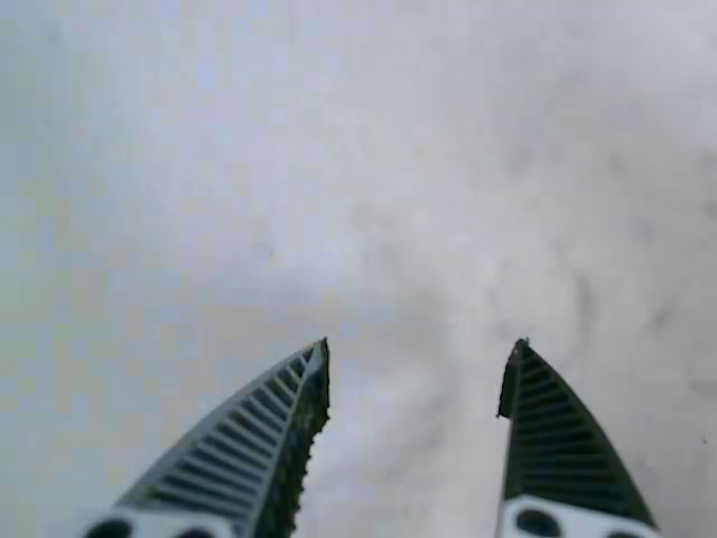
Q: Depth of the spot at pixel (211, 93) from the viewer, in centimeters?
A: 14.3 centimeters
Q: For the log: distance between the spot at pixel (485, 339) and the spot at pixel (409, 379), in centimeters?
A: 2.5 centimeters
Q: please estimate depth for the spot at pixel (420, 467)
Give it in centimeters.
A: 15.0 centimeters
